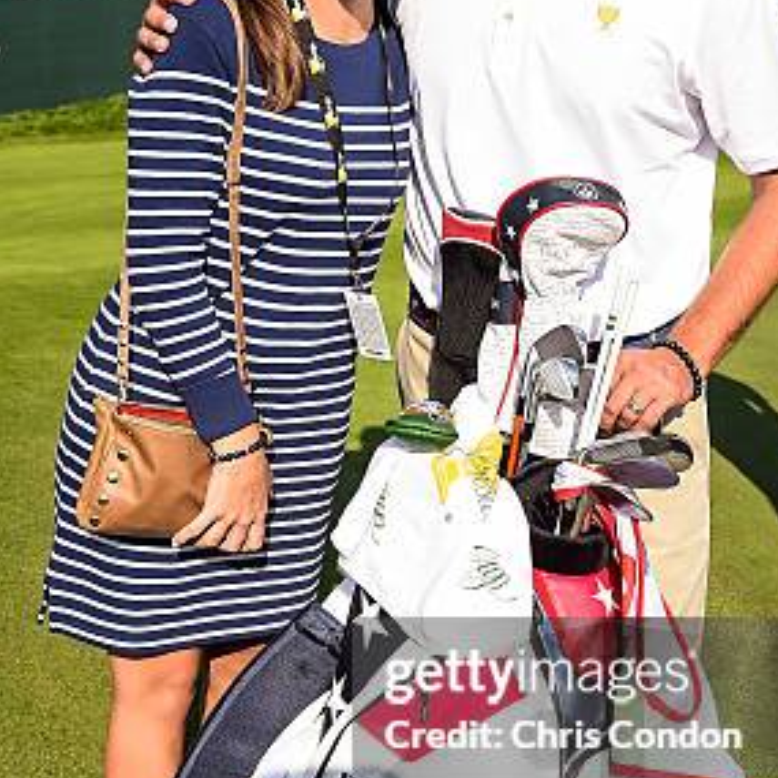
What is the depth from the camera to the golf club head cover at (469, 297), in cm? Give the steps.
Edge pixels: (464, 213), (448, 407)
Physical size across the view ≈ 30.1 cm
Apparent size = √((464 − 448)² + (407 − 213)²) = 195 px
Focal length ≈ 1660 px
Depth = focal length × physical size / apparent size = 1660 × 30.1 / 195 = 256.2 cm
